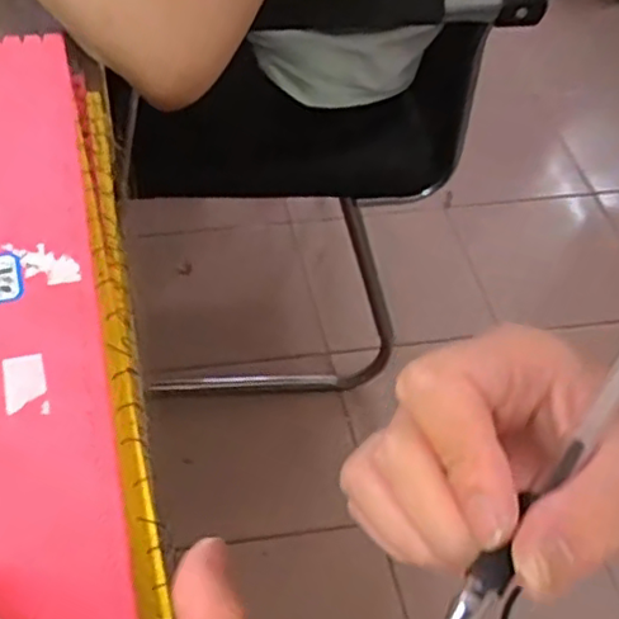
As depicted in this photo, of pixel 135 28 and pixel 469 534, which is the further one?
pixel 135 28

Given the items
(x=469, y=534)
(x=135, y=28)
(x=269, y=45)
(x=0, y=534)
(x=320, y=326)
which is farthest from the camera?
(x=320, y=326)

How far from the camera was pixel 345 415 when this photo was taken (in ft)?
3.823

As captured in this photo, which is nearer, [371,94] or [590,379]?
[590,379]

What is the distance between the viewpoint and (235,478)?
106.9 cm

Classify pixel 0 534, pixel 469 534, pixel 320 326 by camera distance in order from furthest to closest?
pixel 320 326 > pixel 0 534 > pixel 469 534

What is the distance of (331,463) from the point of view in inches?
43.73

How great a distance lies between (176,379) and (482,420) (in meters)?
0.971

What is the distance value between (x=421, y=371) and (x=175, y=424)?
0.920 meters

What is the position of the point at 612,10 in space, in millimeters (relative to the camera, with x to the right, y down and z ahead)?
(649, -647, 1865)

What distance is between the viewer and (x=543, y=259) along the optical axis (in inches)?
58.99

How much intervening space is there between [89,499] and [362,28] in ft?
1.954

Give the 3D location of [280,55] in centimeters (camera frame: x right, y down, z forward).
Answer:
(-3.2, -23.7, 73.5)

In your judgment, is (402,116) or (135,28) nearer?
(135,28)

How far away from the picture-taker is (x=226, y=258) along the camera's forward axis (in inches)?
53.13

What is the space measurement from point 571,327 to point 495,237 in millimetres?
240

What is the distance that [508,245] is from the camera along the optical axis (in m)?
1.495

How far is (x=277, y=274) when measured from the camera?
137.3cm

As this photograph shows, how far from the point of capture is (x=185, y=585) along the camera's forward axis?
22.1cm

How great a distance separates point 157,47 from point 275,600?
2.425ft

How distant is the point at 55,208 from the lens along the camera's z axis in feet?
1.084

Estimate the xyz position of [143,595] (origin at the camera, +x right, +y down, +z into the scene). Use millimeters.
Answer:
(-58, 101, 244)

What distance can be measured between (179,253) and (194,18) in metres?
0.841
